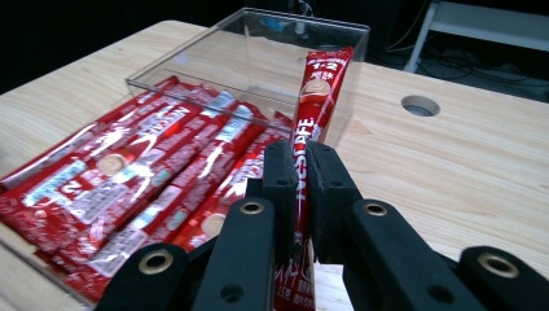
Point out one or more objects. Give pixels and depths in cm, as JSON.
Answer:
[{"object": "sachet", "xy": [311, 130], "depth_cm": 11.6}]

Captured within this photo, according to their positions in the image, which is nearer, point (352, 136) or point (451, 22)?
point (352, 136)

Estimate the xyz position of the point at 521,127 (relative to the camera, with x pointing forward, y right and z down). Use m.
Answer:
(0.348, 0.308, -0.034)

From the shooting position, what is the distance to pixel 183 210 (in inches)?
6.22

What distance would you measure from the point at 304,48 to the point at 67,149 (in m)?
0.268

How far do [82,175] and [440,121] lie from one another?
38.2cm

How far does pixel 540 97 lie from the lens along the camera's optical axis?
4.730 ft

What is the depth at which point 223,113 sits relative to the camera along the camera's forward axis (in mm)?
202

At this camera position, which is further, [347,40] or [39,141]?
[39,141]

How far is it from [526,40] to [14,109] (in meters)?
1.952

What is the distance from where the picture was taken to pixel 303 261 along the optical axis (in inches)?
3.46

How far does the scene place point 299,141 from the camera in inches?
4.43

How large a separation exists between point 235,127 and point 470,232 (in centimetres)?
22.6

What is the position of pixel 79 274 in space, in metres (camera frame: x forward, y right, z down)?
(0.132, -0.092, 0.056)

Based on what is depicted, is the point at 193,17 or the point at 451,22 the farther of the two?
the point at 451,22

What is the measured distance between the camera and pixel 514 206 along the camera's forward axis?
0.267 meters

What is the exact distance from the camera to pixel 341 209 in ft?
0.252

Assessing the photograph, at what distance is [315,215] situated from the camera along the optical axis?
0.085 meters
